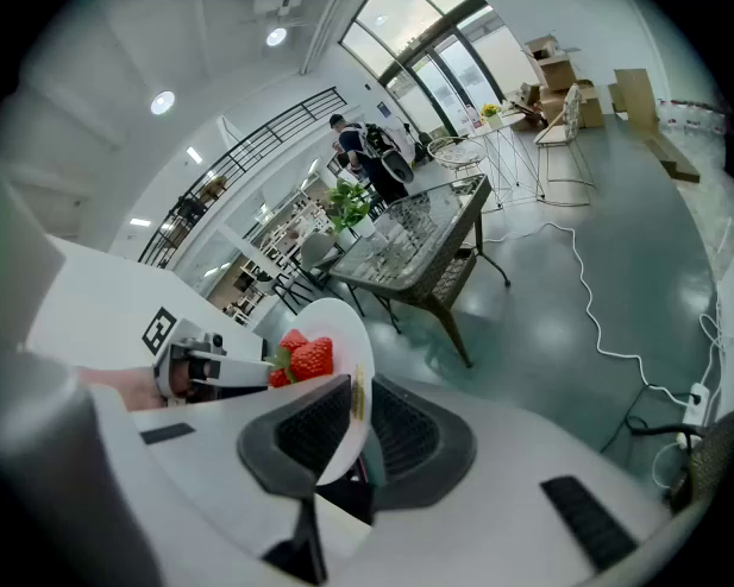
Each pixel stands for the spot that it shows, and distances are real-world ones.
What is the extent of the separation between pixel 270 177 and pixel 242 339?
150.84 inches

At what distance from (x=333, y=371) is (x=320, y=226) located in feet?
15.256

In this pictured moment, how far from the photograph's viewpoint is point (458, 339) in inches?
28.42

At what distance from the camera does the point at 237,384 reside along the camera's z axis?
0.471 feet

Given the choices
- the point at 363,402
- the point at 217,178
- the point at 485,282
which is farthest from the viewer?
the point at 217,178

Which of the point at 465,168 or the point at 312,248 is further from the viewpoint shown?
the point at 312,248

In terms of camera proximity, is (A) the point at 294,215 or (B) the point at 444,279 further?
(A) the point at 294,215

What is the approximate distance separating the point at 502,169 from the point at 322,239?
86.97 inches

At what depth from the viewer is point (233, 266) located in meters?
4.037

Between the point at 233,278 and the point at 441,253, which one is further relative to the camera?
the point at 233,278

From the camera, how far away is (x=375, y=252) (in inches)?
29.71

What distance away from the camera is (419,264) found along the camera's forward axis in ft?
1.599

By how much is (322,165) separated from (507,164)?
434.8 cm

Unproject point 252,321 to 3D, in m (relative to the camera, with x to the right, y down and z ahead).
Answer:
(-2.698, 0.672, 3.802)

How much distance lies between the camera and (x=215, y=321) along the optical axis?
212.8 centimetres

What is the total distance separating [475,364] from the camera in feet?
2.559

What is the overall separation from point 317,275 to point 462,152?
8.189 feet

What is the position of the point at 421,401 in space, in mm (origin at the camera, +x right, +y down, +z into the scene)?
(25, 50, 74)

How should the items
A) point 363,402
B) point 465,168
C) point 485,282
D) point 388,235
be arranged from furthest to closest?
1. point 465,168
2. point 485,282
3. point 388,235
4. point 363,402

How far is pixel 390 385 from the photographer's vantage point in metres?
0.093

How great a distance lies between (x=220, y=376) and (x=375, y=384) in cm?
15.7

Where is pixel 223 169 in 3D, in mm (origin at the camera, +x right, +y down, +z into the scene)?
(-3582, -3100, 3181)

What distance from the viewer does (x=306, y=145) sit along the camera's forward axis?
364.3 centimetres
